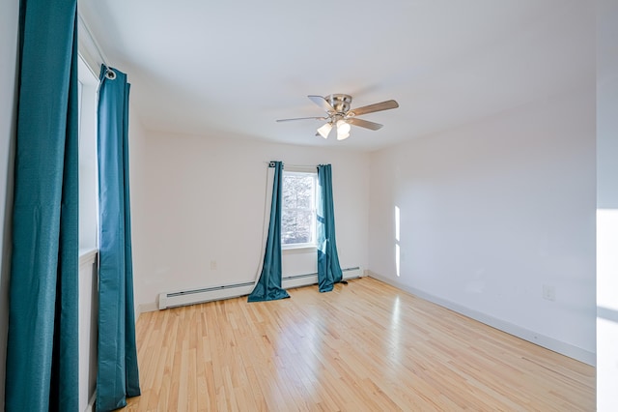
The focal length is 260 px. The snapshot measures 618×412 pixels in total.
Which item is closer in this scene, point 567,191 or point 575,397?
point 575,397

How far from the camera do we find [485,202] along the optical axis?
297cm

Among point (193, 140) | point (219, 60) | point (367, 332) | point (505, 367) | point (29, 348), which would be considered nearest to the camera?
point (29, 348)

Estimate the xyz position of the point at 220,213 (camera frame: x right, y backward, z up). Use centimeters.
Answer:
(-125, -372, -10)

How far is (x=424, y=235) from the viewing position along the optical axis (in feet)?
12.2

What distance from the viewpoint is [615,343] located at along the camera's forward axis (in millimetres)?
1066

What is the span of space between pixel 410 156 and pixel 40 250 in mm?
3987

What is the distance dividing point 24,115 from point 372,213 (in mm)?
4415

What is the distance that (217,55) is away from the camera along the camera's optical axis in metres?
1.71

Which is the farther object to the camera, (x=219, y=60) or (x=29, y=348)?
(x=219, y=60)

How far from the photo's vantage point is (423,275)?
3.72 meters

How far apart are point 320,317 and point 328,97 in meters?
2.41

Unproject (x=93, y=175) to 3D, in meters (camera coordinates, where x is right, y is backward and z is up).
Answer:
(-1.37, -1.68, 0.19)

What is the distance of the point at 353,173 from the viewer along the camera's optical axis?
4703mm

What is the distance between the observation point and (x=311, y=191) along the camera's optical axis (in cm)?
449

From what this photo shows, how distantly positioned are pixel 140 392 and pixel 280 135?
117 inches

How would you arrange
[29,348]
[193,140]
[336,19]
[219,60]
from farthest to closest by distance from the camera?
[193,140]
[219,60]
[336,19]
[29,348]

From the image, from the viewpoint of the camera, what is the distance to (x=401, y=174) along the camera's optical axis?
162 inches

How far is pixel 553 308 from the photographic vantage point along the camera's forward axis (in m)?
2.40

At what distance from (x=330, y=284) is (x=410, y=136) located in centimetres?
253

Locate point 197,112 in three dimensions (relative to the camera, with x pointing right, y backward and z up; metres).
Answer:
(-1.16, -2.73, 0.97)

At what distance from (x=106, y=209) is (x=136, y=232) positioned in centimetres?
154

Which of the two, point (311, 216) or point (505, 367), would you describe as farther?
point (311, 216)
